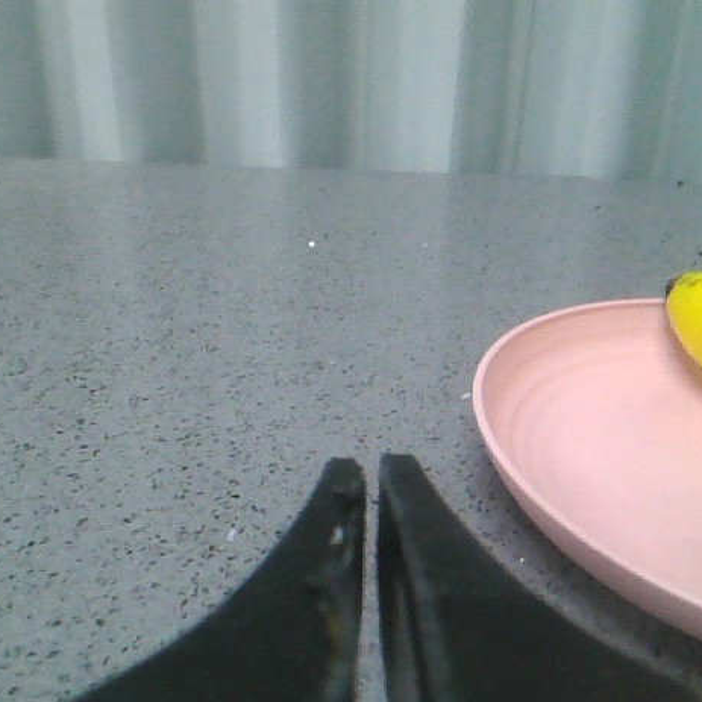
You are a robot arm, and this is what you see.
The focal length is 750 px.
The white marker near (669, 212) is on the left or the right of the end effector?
no white marker visible

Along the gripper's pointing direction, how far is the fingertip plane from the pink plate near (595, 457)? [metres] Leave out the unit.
0.136

